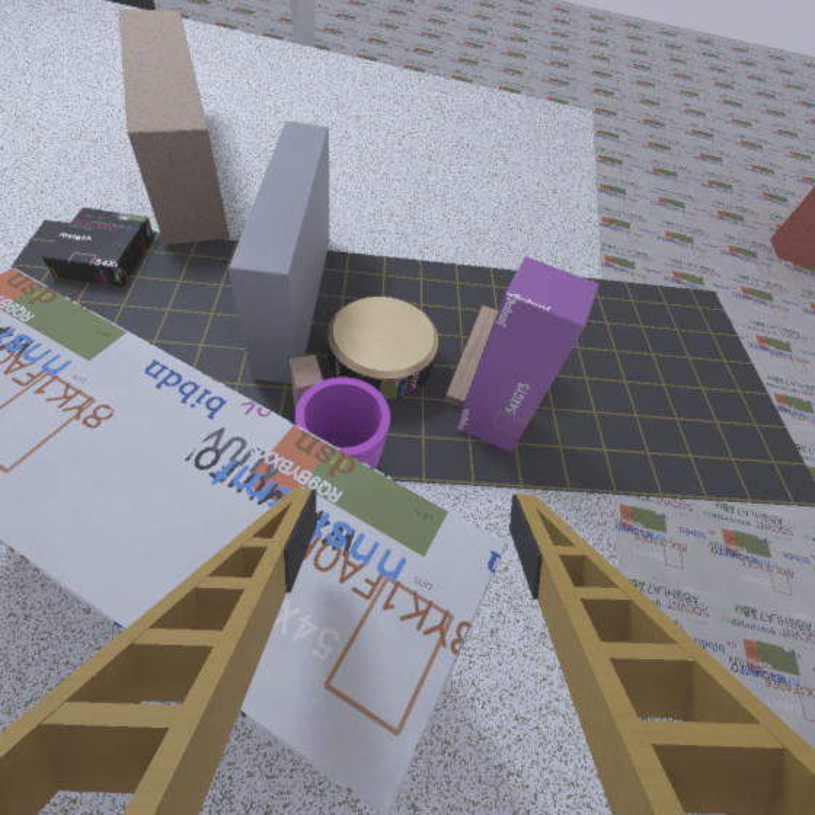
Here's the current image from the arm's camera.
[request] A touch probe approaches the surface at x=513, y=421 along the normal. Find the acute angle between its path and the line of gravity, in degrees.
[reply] ~90°.
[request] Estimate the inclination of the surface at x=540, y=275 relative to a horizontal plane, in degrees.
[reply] ~0°.
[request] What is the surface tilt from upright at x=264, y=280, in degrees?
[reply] ~1°.
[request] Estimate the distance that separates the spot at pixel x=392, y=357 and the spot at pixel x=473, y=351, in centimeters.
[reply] ~8 cm.
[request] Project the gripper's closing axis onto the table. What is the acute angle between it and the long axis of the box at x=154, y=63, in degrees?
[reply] ~69°.
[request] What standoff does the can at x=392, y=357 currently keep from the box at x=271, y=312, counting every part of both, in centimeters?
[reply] ~2 cm.
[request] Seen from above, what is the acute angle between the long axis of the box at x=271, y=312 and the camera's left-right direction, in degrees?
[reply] ~88°.
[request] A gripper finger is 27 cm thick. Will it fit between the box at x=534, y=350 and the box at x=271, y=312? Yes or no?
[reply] No.
